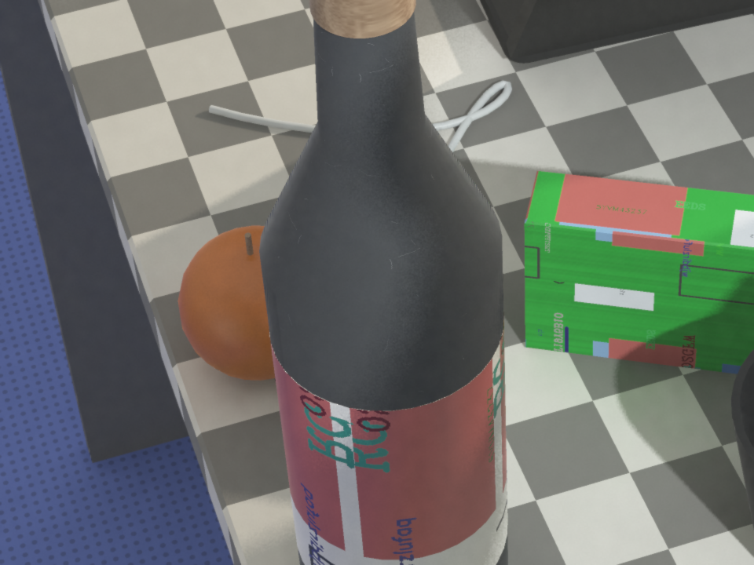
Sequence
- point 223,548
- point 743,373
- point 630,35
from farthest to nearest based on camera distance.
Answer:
point 223,548 → point 630,35 → point 743,373

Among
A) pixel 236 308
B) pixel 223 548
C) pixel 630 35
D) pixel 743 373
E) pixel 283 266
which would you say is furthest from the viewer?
pixel 223 548

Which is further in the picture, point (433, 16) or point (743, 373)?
point (433, 16)

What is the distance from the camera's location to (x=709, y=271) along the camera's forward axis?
0.883 metres

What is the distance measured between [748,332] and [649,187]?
0.069 metres

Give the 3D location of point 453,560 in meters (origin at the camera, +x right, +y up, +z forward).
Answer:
(0.026, -0.095, 0.791)

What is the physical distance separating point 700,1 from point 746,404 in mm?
267

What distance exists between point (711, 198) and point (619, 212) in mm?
36

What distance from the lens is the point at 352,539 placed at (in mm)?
780

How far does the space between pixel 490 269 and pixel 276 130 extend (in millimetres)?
337

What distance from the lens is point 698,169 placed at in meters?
1.002

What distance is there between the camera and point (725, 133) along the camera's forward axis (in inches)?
40.03

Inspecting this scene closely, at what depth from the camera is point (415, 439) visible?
2.417ft

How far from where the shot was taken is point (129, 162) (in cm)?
102.4

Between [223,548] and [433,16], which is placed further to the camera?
[223,548]

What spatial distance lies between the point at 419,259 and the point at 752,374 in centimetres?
18.8

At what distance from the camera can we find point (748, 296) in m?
0.888

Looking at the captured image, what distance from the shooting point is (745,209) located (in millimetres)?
883

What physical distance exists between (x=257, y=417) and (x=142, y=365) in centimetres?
84.0

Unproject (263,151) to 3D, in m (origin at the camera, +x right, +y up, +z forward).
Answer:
(-0.050, 0.058, 1.024)

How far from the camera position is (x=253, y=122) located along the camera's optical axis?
1.035 metres

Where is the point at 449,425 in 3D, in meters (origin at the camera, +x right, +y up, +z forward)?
(0.023, -0.046, 0.739)

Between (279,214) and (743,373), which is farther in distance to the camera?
(743,373)
